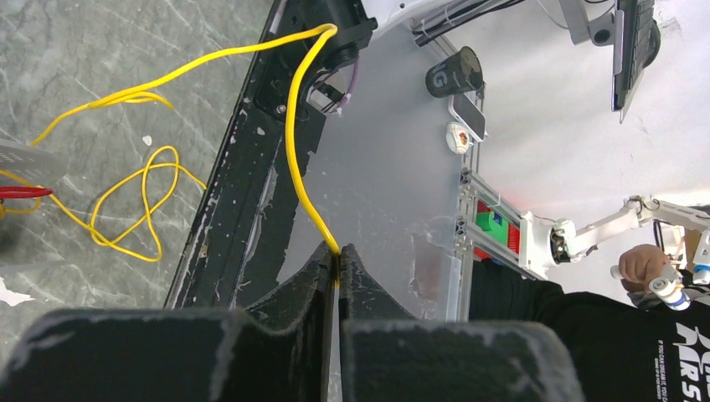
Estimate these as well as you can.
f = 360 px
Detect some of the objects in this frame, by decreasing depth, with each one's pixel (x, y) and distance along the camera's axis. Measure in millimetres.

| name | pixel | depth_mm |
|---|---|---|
| red plastic bin | [513, 239] | 914 |
| white smartphone | [461, 108] | 817 |
| white round object | [458, 139] | 773 |
| black cup | [460, 73] | 686 |
| black monitor | [639, 44] | 505 |

